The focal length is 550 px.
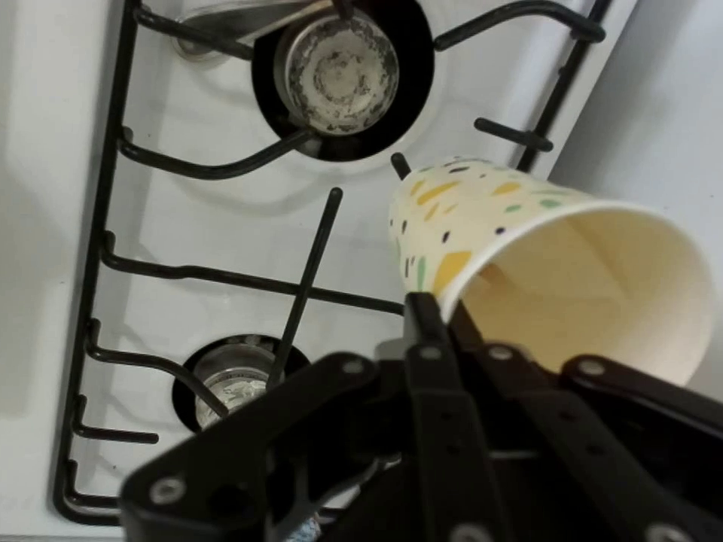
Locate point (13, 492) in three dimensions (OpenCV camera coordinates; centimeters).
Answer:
(-23.4, 15.0, 35.9)

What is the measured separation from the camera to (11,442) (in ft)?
1.111

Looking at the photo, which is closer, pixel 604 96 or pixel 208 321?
pixel 208 321

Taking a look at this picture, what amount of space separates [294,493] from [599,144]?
333mm

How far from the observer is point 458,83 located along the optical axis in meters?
0.323

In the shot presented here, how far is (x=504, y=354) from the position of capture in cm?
12.9

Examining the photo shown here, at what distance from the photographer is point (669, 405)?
0.359ft

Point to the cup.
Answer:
(469, 219)

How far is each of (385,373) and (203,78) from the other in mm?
220

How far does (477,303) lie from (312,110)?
0.449ft

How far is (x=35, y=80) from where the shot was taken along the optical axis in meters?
0.243

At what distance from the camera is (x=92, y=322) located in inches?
12.34

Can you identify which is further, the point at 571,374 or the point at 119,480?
the point at 119,480

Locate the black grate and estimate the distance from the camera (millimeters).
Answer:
[251,281], 323 millimeters

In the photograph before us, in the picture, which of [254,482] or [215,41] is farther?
[215,41]

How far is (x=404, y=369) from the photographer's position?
0.123 m

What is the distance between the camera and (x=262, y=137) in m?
0.311

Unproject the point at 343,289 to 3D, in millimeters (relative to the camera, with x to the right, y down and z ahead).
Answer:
(-12, 12, 359)

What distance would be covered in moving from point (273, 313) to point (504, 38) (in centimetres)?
21.0
